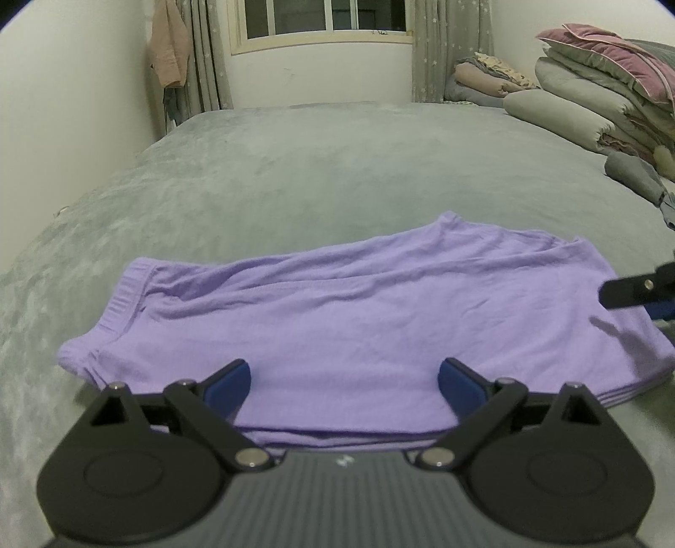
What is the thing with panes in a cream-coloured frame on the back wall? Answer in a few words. A window.
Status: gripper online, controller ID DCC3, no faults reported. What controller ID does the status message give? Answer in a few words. DCC3
I'm trying to figure out if the surface at 558,146 or the spot at pixel 169,55 is closer to the camera. Which? surface at 558,146
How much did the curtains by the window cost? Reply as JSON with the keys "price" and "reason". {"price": null, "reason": "The photo doesn't show what the curtains cost, so I can't tell."}
What's the as-the-crow-flies distance from the purple garment at pixel 338,304 to the grey bed at pixel 295,169 in inches? Digits only. 11.7
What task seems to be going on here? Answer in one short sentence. A piece of clothing or cloth seems to be being folded on a bed.
